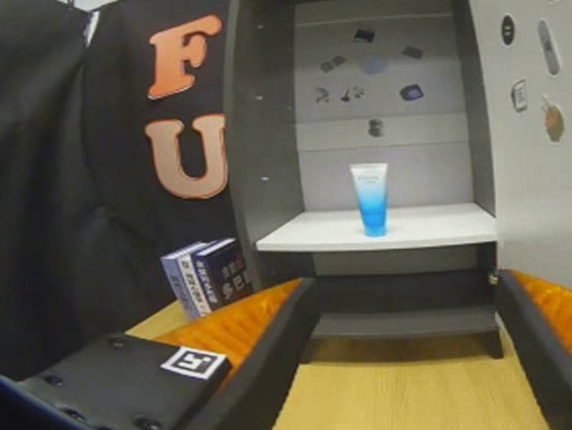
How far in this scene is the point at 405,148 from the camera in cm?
76.1

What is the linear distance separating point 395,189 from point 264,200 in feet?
1.02

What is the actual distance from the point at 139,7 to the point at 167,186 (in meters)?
0.82

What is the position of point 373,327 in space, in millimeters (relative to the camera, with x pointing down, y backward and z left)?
(239, -649, -144)

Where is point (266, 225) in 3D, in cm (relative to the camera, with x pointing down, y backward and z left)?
(2.0, -63.4, 3.3)

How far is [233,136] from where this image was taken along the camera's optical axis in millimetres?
547

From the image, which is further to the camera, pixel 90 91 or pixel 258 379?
pixel 90 91

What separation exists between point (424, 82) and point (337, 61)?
0.685 ft

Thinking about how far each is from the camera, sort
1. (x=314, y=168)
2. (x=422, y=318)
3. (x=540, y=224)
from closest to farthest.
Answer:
(x=540, y=224) < (x=422, y=318) < (x=314, y=168)

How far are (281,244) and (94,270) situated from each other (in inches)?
36.40

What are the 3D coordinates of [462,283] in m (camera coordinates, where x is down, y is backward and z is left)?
(0.180, -0.740, -0.365)

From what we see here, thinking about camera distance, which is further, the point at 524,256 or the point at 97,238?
the point at 97,238

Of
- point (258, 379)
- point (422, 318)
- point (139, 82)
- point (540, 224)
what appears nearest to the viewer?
point (258, 379)

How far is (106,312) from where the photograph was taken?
117.2 centimetres

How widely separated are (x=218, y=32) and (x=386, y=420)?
1.23 m

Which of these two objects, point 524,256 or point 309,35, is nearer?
point 524,256

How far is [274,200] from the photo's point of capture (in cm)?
68.1

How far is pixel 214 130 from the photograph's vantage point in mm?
1068

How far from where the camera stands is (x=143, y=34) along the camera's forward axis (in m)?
1.18

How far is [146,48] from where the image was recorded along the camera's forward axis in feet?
3.83

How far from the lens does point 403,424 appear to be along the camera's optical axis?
0.48 m

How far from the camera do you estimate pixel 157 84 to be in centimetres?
114.9

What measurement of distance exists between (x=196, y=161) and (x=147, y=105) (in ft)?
0.99
